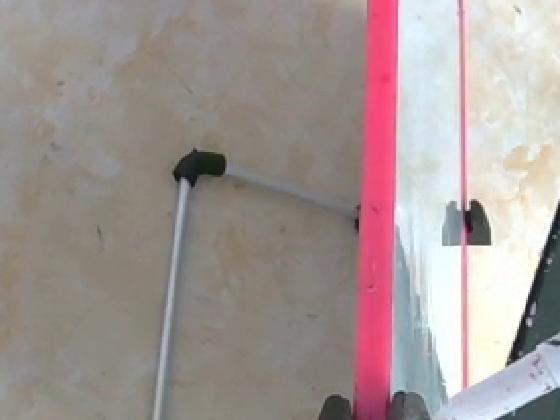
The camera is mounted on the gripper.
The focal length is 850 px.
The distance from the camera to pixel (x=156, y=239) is 38 cm.
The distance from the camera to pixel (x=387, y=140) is 16 cm.
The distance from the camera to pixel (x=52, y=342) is 34 cm.
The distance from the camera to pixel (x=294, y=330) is 40 cm.
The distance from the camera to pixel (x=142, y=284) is 37 cm.
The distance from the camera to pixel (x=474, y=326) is 47 cm.
